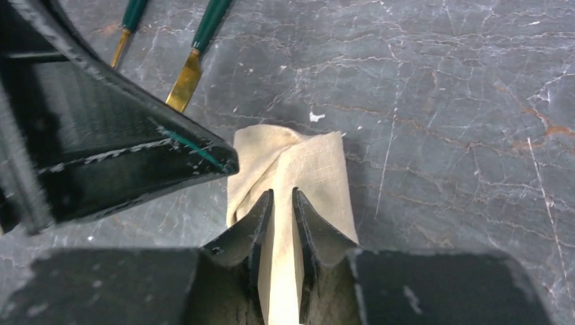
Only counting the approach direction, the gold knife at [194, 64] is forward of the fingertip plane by 132 mm.
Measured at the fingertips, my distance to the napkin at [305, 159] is 24 mm.
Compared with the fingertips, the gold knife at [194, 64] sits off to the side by 74 mm to the left.
